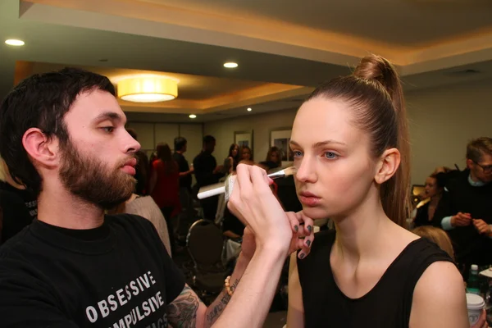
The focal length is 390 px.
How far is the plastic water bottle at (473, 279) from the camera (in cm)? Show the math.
Opposite edges: (473, 264), (473, 293)
Real size ≈ 13.3 cm
Size in pixels = 293 − 264 = 29 px
Distance from the camera = focal length × real size / size in pixels = 390 × 13.3 / 29 = 178.9 cm
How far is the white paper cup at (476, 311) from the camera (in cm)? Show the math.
Opposite edges: (468, 292), (471, 326)
Real size ≈ 10.5 cm
Size in pixels = √((471 − 468)² + (326 − 292)²) = 34 px
Distance from the camera = focal length × real size / size in pixels = 390 × 10.5 / 34 = 120.4 cm
